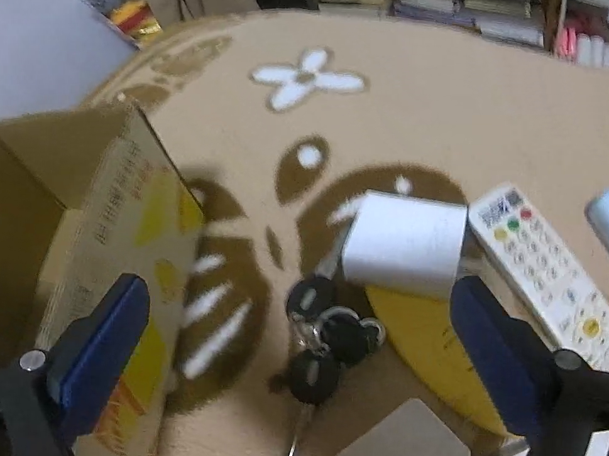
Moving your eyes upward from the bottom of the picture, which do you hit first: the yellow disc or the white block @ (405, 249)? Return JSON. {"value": "the yellow disc"}
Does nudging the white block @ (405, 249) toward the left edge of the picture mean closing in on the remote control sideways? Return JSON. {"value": "no"}
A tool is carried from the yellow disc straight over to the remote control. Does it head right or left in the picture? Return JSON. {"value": "right"}
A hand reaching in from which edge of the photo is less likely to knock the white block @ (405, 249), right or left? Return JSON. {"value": "left"}
